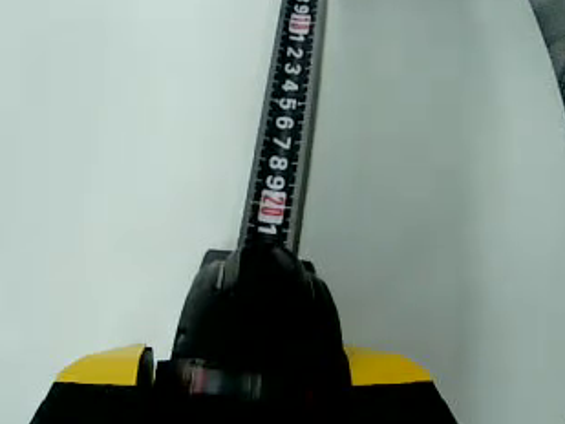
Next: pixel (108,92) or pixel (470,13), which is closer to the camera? Pixel (108,92)
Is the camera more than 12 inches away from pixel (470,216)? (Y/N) N
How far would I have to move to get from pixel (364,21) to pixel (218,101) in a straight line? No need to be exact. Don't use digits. Four inches
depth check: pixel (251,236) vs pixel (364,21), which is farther Pixel (364,21)
